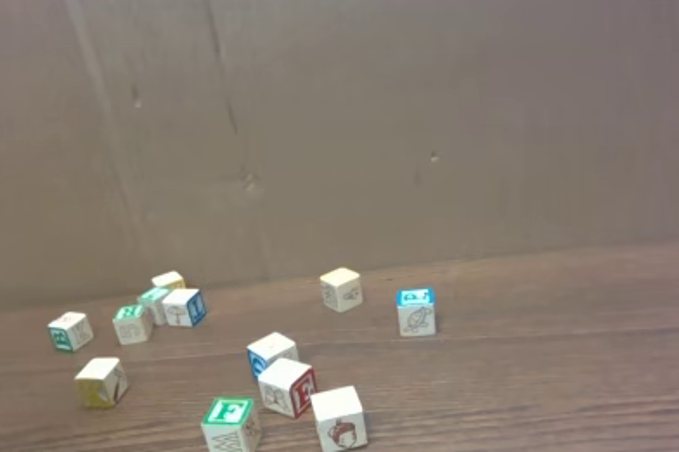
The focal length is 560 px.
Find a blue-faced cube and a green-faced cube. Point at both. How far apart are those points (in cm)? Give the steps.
Blue-faced cube: at (413, 298), depth: about 47.9 cm
Green-faced cube: at (70, 328), depth: about 58.2 cm
Offset across the image: about 32.8 cm
Depth offset = 58.2 - 47.9 = 10.3 cm
Straight-line distance = sqrt(offset across the image^2 + depth offset^2) = sqrt(32.8^2 + 10.3^2) = 34.4 cm
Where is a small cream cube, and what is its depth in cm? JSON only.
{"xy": [340, 283], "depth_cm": 54.1}
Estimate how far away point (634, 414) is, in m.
0.349
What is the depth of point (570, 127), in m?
0.525
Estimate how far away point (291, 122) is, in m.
0.573
